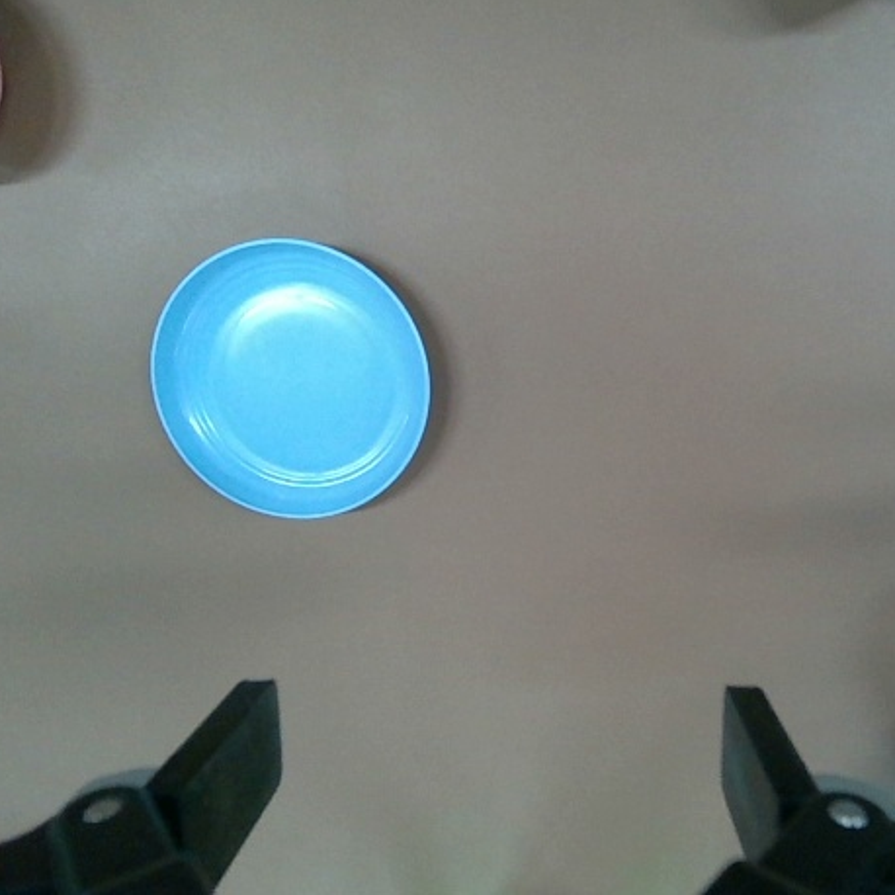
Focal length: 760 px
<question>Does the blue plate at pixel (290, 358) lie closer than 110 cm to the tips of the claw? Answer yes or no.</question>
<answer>yes</answer>
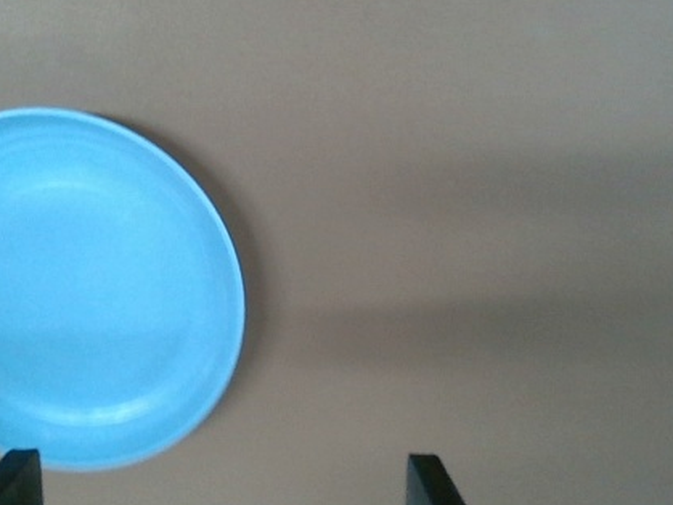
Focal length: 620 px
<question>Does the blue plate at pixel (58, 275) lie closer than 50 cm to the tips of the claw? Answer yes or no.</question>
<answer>yes</answer>
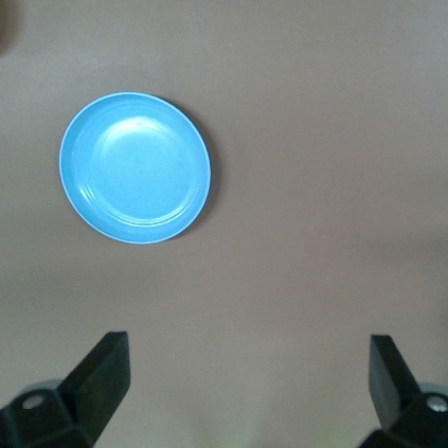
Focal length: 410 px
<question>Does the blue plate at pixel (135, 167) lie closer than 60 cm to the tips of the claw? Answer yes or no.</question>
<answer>yes</answer>
